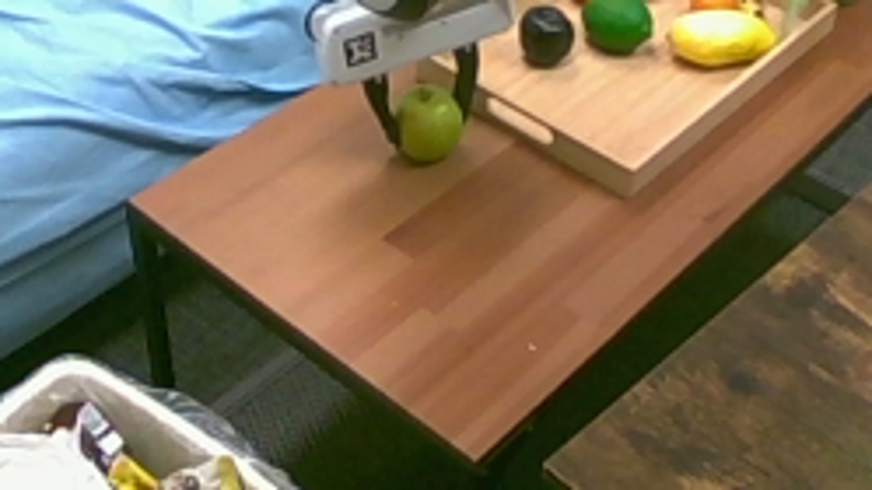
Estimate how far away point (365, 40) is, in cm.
130.9
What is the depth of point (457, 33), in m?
1.342
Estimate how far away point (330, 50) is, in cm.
129.6
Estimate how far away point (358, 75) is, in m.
1.321
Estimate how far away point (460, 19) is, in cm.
133.6
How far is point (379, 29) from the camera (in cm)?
130.9
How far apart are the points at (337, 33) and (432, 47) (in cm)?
10.2
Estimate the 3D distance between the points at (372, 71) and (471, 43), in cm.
10.6
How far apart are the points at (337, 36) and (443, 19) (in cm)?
10.6
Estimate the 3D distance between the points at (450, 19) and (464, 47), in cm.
4.4
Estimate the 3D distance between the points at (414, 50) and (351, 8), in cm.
8.0
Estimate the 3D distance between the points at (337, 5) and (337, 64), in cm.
5.7
